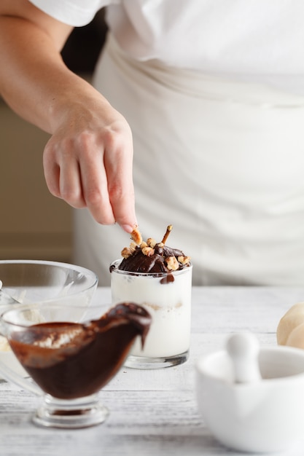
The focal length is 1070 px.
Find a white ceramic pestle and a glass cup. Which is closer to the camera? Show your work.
White ceramic pestle: at (244, 357), depth: about 81.5 cm
Glass cup: at (161, 312), depth: about 99.5 cm
Compare the depths: 81.5 < 99.5
Closer: white ceramic pestle
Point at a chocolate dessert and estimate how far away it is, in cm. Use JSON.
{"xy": [152, 256], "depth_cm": 99.7}
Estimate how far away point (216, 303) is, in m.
1.209
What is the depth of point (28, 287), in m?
1.068
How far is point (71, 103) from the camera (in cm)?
106.3
